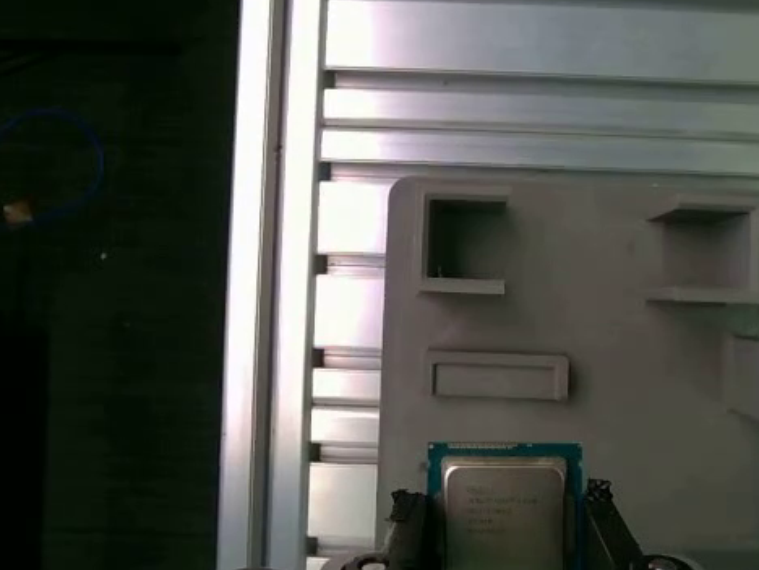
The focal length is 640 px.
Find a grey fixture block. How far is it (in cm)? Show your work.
Pixel: (484, 375)
Endpoints: (428, 373), (567, 378)
Apparent size = sqrt((567 - 428)**2 + (378 - 373)**2) = 139 px
Actual size ~ 5.5 cm
Depth = focal length * actual size / apparent size = 640 * 5.5 / 139 = 25.3 cm
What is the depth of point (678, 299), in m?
0.229
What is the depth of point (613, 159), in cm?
27.6
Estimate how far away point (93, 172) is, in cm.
114.3
